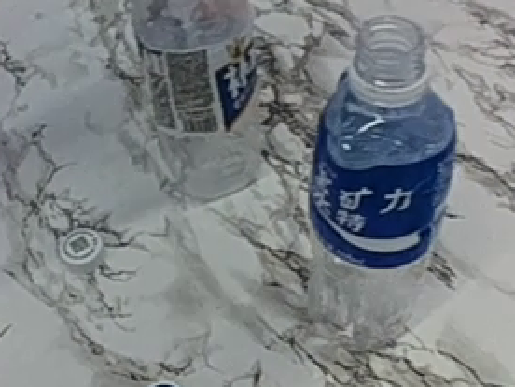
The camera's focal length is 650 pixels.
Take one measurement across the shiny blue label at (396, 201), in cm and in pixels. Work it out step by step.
Physical size ≈ 5.8 cm
Edges: (312, 192), (444, 207)
Apparent size = sqrt((444 - 312)^2 + (207 - 192)^2) = 133 px
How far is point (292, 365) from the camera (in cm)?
36.3
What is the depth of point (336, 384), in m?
0.351
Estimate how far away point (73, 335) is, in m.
0.389
